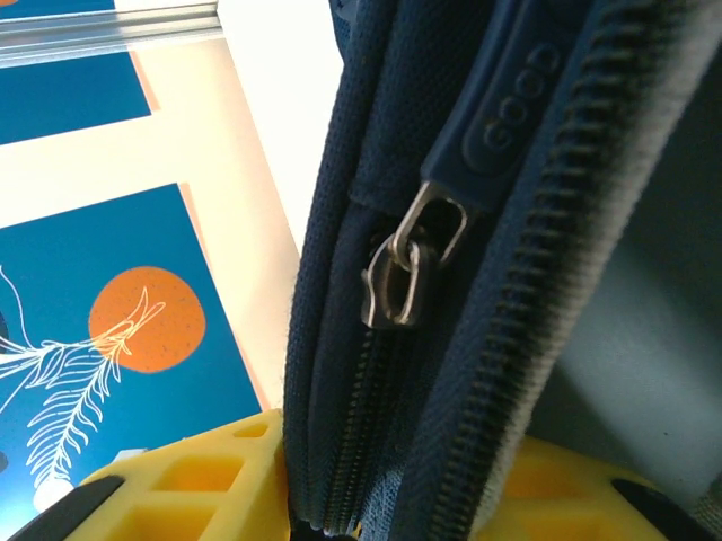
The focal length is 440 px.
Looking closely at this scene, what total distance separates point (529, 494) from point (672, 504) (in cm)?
1.8

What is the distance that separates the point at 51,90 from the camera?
61.9 centimetres

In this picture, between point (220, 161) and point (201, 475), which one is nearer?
point (201, 475)

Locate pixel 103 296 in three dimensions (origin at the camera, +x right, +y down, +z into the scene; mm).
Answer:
(-375, 39, 646)

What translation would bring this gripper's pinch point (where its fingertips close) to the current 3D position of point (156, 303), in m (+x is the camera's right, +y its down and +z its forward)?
(-0.311, 0.017, 0.581)

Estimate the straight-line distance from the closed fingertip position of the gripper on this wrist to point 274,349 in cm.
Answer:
67.7

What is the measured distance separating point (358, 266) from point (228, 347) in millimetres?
703

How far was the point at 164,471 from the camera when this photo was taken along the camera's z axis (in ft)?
0.213

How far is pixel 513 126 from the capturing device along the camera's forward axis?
4.8cm

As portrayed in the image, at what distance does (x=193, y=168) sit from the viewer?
0.696 m

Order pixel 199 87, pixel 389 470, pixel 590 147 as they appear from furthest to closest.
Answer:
1. pixel 199 87
2. pixel 389 470
3. pixel 590 147

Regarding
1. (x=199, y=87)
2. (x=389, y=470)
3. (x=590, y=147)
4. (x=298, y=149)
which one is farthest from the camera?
(x=199, y=87)

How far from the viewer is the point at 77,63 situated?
2.071ft

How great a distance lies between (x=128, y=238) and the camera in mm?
659

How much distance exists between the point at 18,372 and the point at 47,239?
0.187m

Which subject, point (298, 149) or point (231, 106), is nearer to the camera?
point (298, 149)

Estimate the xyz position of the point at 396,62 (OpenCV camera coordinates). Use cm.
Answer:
(0.5, -2.5, 5.3)

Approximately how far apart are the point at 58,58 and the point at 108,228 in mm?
248

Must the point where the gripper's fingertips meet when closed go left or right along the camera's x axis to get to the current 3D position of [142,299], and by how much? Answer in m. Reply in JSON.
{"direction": "left", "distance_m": 0.328}

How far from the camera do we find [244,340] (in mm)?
728

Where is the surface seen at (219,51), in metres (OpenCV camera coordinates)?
(-0.224, -0.353, 0.708)

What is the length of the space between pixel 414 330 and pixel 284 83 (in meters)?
0.509

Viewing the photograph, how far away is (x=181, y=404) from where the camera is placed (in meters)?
0.689

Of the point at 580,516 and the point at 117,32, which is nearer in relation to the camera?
the point at 580,516

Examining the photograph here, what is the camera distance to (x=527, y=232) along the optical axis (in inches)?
1.73

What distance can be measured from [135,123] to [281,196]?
24.5 centimetres

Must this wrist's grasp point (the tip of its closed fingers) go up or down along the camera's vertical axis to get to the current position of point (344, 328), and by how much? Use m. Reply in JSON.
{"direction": "up", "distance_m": 0.026}
